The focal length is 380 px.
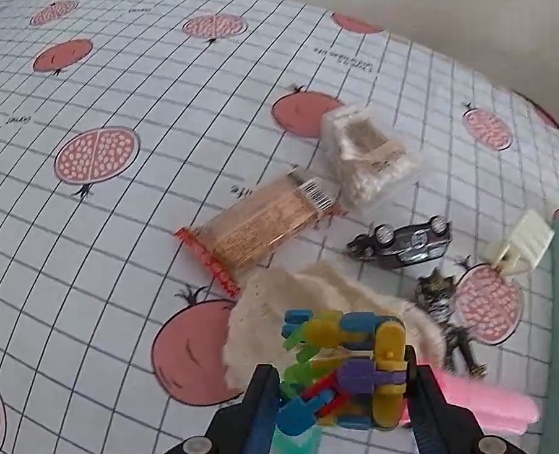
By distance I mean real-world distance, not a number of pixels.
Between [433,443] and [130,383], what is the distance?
0.17 meters

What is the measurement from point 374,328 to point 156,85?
30.8 centimetres

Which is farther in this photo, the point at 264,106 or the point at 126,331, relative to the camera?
the point at 264,106

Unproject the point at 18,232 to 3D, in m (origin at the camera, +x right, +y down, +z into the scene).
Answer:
(-0.186, -0.003, 0.223)

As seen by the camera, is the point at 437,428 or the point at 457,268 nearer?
the point at 437,428

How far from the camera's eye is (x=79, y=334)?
19.5 centimetres

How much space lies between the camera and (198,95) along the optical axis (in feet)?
1.06

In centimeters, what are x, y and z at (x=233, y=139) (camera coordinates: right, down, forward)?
(-3.8, -6.9, 29.4)

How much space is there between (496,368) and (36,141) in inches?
15.55

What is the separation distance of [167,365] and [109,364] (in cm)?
3.6

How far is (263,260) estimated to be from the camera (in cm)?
23.3

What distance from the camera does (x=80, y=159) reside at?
0.870 ft

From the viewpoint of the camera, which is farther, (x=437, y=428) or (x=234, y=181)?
(x=234, y=181)

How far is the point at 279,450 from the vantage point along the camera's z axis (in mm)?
178

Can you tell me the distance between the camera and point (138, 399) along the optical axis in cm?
18.5

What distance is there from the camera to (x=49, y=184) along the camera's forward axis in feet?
0.81

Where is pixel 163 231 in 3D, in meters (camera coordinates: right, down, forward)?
(-0.076, 0.001, 0.240)

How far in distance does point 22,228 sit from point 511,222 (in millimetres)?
398

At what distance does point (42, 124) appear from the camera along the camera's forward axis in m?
0.28

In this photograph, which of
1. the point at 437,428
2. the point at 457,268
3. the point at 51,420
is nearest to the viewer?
the point at 437,428

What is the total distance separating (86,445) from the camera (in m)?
0.16

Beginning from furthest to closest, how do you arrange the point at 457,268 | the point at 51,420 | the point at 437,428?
the point at 457,268 > the point at 51,420 > the point at 437,428

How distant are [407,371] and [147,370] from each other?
15.3 centimetres
